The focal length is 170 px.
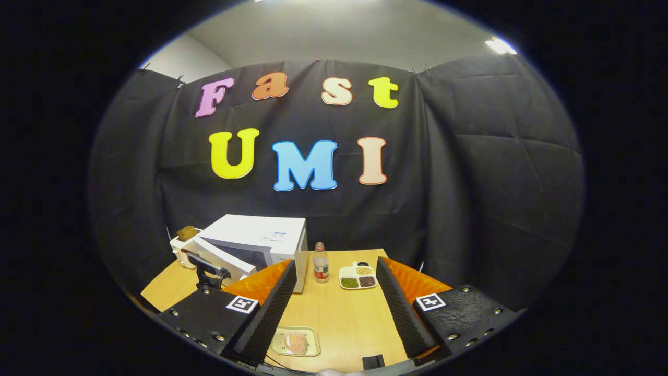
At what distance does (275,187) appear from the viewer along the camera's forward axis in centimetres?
85.4

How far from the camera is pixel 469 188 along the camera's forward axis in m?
0.595

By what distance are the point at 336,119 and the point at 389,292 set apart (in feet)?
3.021

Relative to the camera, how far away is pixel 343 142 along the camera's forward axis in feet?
2.844

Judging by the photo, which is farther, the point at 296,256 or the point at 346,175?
the point at 346,175

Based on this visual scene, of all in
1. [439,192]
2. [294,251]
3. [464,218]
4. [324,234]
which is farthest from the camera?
[324,234]

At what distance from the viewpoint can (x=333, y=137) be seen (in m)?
0.857

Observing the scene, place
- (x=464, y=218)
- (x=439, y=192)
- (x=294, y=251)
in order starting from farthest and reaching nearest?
1. (x=439, y=192)
2. (x=464, y=218)
3. (x=294, y=251)

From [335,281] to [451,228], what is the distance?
2.059 ft

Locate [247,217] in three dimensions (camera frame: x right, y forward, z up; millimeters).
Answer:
(-399, 674, -133)

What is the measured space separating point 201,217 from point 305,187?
0.709 metres

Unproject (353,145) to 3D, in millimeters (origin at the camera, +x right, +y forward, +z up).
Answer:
(97, 875, 281)

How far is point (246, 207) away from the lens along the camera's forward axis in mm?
846

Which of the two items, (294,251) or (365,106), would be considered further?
(365,106)

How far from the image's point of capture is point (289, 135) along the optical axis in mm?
824

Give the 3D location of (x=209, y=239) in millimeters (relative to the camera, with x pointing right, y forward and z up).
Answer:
(-460, 459, -199)

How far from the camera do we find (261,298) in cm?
7.6

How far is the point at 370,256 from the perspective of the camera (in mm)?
781

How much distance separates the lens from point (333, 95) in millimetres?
827

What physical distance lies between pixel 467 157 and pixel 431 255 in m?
0.629

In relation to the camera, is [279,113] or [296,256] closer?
[296,256]

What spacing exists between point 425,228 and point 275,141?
1.064m

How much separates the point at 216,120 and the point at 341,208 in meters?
0.970
